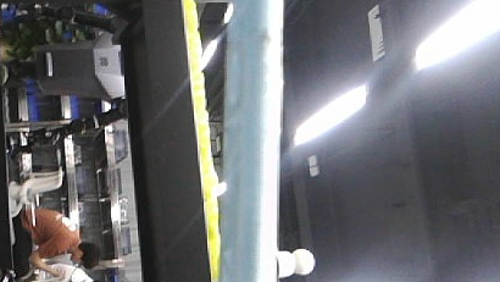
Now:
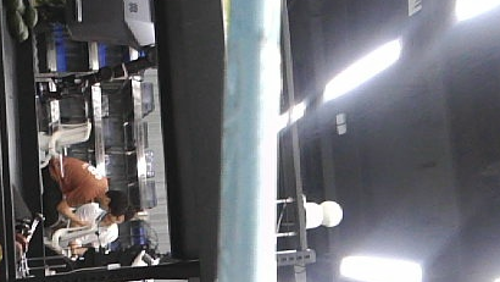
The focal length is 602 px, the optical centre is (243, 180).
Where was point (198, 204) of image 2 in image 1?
[169, 259]
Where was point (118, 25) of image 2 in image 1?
[89, 78]
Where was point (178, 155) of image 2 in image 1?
[150, 208]
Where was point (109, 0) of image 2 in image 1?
[79, 55]
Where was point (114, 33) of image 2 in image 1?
[85, 87]
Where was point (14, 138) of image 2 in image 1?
out of view
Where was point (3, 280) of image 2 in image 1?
out of view
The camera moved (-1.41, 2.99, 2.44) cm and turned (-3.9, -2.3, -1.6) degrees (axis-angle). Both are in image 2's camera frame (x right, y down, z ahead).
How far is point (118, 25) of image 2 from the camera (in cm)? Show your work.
In image 1: (89, 78)
Lens distortion: small
Without the rotation = (89, 78) rotated by (3.9, 2.3, 1.6) degrees = (116, 32)
Disparity in y = 32 - 25 = 7 px, too small to triangulate
Depth by eye ≈ 294.8 cm
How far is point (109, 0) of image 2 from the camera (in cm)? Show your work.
In image 1: (79, 55)
Lens distortion: small
Without the rotation = (79, 55) rotated by (3.9, 2.3, 1.6) degrees = (106, 9)
Disparity in y = 9 - 0 = 9 px, too small to triangulate
Depth by eye ≈ 293.6 cm
